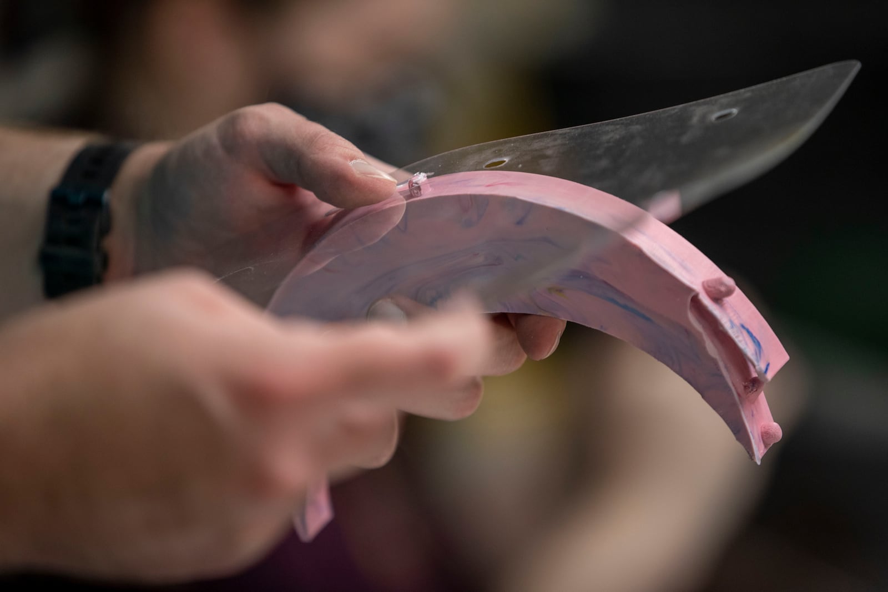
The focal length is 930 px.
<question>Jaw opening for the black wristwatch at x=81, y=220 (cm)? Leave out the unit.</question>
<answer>2.9</answer>
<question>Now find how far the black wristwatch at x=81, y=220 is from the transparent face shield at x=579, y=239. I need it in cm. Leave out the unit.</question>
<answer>23.5</answer>
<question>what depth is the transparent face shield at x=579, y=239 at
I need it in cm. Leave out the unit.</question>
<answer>28.8</answer>
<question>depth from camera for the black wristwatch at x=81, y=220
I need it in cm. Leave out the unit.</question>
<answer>40.8</answer>
